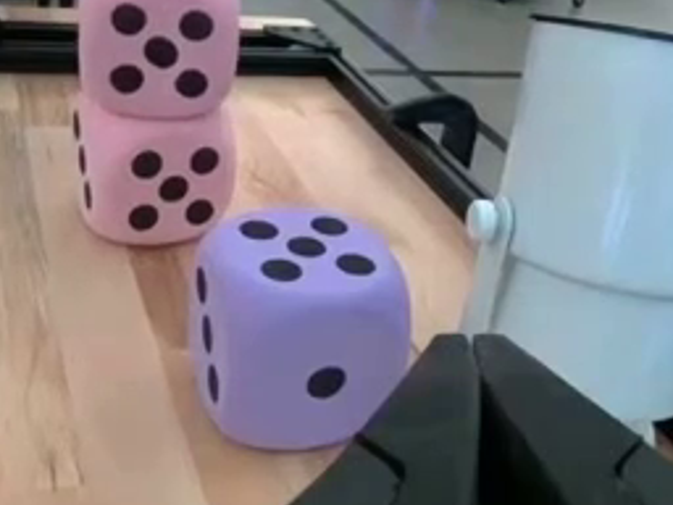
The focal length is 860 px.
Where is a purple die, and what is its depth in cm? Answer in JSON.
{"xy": [298, 288], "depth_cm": 33.9}
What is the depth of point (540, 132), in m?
0.331
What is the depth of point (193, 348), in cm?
39.0
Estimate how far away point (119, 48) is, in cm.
43.2
